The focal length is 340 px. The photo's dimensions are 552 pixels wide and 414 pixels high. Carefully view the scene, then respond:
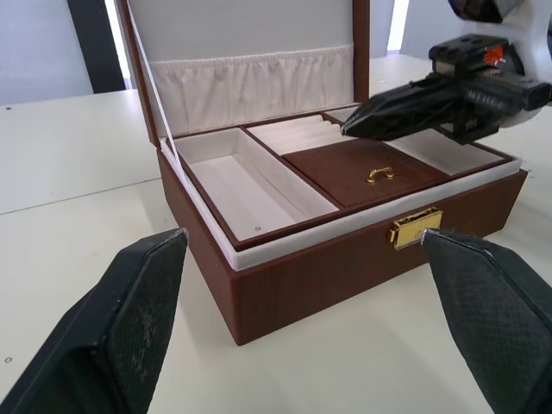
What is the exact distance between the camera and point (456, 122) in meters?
0.22

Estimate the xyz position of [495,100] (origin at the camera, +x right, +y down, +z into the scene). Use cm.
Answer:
(12.0, -5.8, 18.4)

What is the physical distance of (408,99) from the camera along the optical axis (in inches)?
8.20

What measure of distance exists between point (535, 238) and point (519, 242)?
0.049 feet

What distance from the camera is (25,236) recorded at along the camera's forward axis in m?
0.26

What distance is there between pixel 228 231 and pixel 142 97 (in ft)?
0.54

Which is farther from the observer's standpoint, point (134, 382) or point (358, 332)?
point (358, 332)

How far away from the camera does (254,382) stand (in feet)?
0.53

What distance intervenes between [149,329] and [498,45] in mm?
229

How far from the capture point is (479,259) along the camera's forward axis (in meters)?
0.07

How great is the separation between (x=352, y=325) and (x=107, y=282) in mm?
152

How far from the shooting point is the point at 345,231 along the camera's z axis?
6.94 inches

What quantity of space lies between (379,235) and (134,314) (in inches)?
5.80

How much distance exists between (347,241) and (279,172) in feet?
0.27

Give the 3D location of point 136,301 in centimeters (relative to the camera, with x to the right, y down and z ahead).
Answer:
(-2.7, 1.9, 6.6)

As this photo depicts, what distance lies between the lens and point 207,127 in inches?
12.19

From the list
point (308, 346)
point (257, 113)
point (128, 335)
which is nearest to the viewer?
point (128, 335)

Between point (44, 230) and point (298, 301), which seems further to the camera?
point (44, 230)

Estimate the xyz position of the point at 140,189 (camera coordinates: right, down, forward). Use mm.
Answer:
(-130, -16, 324)

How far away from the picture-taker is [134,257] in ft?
0.24

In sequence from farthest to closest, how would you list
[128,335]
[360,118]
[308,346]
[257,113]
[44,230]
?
1. [257,113]
2. [44,230]
3. [360,118]
4. [308,346]
5. [128,335]

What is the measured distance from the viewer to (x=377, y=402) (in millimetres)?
151

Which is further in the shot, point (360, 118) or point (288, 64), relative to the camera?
point (288, 64)
